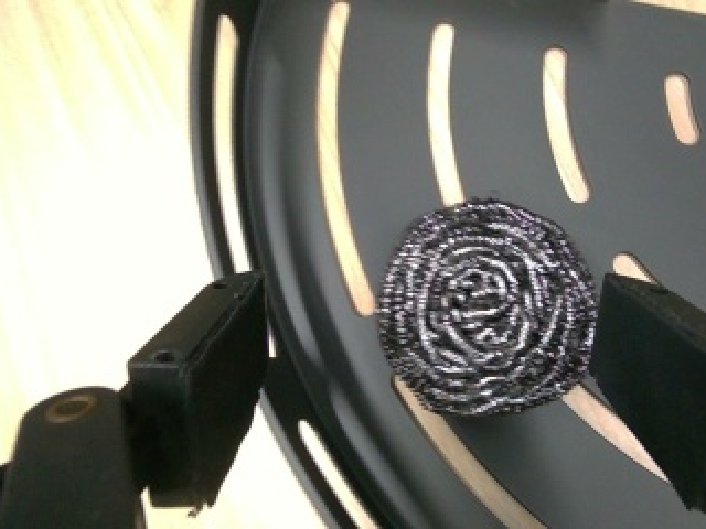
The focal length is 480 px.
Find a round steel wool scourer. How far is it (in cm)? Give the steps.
Pixel: (486, 300)
Edge pixels: (487, 199), (487, 415)
Size in pixels = 415 - 199 = 216 px
Real size ≈ 5.7 cm
Distance = focal length · real size / size in pixels = 480 · 5.7 / 216 = 12.7 cm
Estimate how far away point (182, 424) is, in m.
0.067
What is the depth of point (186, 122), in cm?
18.1
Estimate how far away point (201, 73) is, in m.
0.181
